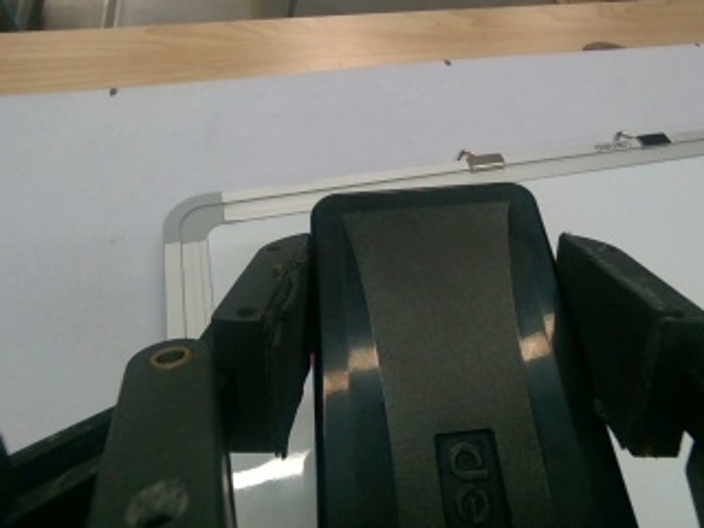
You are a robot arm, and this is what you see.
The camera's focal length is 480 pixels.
Prompt: What is the distance between the camera and the point at column 262, row 405 in centimetres?
Response: 7.1

Prompt: What is the distance between the camera and the point at column 91, row 146 in centimetres?
Response: 25.0

Prompt: What is the distance between the camera and the point at column 507, row 397 in centimetres?
Response: 7.3

Prompt: What is the distance between the camera and the eraser at column 425, row 331 in centimetres?
Response: 7.9

Prompt: What is the distance between the camera and the point at column 49, row 36 in centimetres?
Response: 34.0

